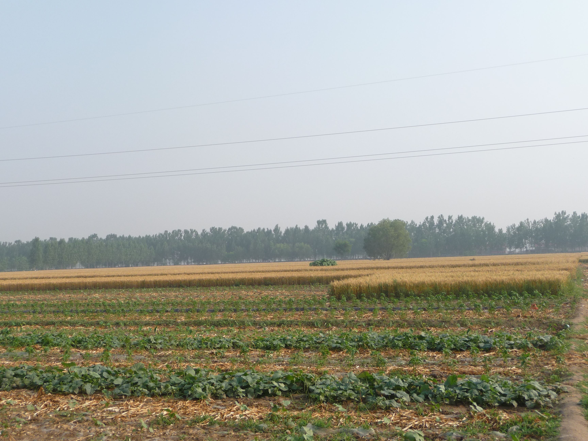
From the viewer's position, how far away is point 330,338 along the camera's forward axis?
35.8 ft

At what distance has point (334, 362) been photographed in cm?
899

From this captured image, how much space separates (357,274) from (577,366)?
27.4 meters

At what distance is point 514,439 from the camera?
4.69 metres

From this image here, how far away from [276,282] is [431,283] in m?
14.9

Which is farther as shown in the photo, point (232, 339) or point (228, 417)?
point (232, 339)

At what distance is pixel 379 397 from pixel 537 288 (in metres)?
17.6

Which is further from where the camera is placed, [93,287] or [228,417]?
[93,287]

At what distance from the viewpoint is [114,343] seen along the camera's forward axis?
1142cm

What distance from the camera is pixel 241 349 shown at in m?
10.3

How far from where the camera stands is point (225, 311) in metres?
19.0

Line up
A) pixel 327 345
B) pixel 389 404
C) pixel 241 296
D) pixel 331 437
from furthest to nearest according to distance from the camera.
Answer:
pixel 241 296, pixel 327 345, pixel 389 404, pixel 331 437

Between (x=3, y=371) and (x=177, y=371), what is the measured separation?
304cm

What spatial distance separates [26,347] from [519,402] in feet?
39.2

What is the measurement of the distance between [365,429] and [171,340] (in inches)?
303

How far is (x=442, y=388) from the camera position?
20.7 ft

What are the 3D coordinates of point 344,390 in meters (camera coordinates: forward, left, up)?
(6.45, -0.74, -2.51)

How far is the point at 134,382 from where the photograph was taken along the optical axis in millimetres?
7227

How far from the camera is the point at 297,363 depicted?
8.96 m

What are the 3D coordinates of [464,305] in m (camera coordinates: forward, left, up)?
(17.66, -6.90, -3.45)

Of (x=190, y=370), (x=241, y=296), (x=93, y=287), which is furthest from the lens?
(x=93, y=287)

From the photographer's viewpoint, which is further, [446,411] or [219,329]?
[219,329]

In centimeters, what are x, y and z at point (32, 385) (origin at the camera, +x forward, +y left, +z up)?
(750, 449, -283)
